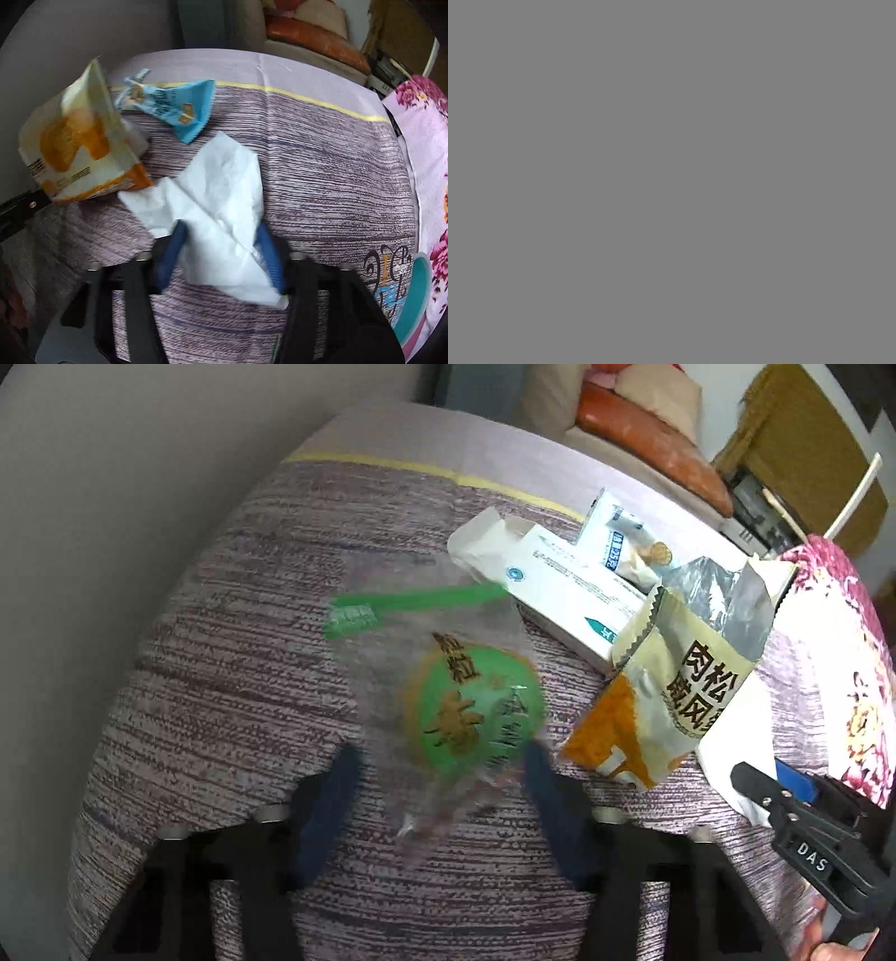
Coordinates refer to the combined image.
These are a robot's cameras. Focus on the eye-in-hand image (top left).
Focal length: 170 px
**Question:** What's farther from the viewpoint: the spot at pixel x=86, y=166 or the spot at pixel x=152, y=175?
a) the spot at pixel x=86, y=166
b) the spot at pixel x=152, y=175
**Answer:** b

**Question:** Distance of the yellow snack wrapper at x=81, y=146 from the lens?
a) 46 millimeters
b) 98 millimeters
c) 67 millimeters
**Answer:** b

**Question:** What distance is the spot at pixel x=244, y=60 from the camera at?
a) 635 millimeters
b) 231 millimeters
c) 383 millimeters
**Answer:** b

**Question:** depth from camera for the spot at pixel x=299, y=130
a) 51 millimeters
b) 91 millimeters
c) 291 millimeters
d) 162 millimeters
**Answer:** d

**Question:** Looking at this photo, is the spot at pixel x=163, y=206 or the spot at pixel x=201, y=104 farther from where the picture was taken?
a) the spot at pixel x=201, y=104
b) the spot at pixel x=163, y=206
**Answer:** a

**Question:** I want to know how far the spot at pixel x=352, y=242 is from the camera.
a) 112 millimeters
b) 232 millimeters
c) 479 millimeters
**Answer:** a

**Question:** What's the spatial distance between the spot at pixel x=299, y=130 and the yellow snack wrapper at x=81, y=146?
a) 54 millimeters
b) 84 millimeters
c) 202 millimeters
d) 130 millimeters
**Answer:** c

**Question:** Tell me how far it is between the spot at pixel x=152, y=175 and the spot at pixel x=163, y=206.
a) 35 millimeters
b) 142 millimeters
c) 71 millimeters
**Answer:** a

